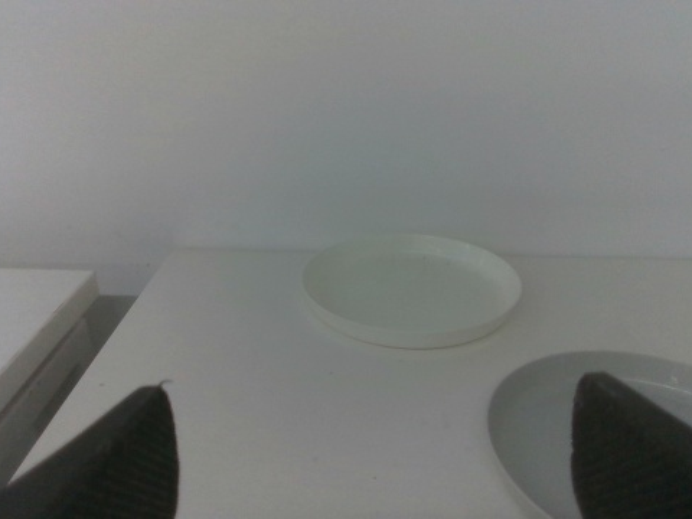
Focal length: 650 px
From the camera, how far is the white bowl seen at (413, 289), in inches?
roughly 22.2 inches

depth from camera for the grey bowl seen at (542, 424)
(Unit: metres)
roughly 0.400 metres

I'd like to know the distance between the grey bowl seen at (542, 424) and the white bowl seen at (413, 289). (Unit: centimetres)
roughly 19.2 centimetres

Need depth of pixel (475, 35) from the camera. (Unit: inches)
roughly 22.0 inches

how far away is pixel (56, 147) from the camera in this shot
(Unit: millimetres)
roughly 616 millimetres

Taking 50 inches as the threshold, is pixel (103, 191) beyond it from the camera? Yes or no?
no

